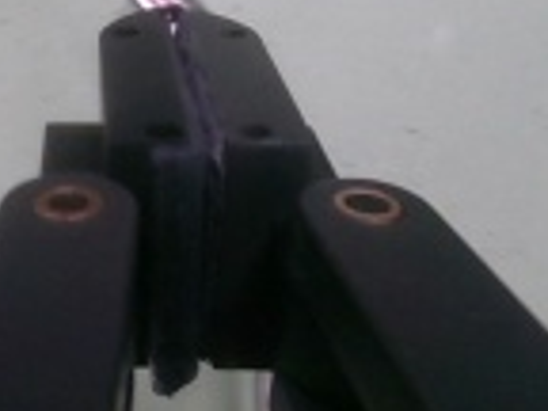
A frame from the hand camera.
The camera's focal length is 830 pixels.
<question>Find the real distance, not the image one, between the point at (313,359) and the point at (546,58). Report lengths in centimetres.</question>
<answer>11.2 cm</answer>
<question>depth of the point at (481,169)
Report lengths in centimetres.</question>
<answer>16.5 cm</answer>
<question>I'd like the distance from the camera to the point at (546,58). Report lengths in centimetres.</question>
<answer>17.6 cm</answer>
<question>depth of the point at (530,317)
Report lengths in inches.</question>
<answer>2.8 in</answer>
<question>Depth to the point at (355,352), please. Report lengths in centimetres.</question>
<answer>7.3 cm</answer>
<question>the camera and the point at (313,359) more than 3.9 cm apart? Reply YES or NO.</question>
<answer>YES</answer>
